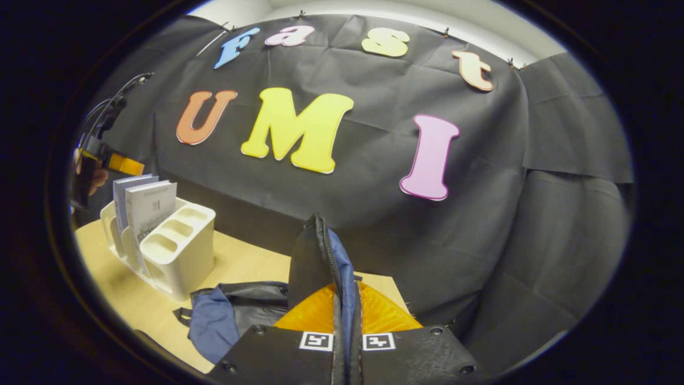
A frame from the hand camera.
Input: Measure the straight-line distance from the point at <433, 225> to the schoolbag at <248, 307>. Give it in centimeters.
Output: 61 centimeters.
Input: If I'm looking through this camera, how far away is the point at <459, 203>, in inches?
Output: 22 inches.
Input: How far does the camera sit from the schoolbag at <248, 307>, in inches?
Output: 13 inches.
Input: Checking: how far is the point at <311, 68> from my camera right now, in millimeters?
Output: 594 millimeters.
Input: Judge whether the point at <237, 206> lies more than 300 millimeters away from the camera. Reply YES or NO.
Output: YES.
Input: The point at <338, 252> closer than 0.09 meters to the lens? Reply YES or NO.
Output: NO.
